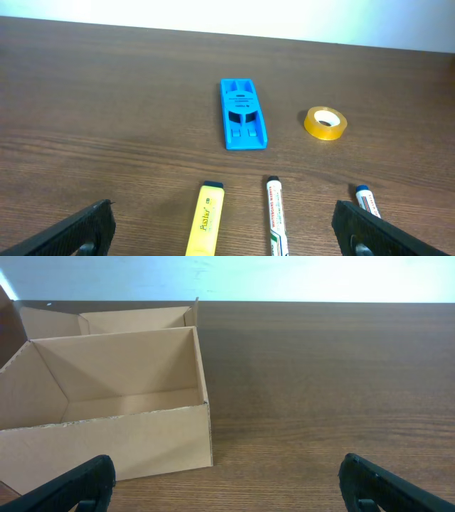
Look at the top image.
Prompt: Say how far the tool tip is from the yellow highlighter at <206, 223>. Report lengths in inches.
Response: The fingertips are 5.5 inches from the yellow highlighter at <206, 223>.

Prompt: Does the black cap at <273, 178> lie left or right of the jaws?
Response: The black cap at <273, 178>? right.

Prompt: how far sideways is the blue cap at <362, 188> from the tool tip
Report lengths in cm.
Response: I'd say 15.3 centimetres right.

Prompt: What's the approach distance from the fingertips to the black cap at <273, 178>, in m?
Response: The black cap at <273, 178>: 0.142 metres.

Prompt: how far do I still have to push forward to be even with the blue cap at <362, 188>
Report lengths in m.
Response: Around 0.134 metres forward.

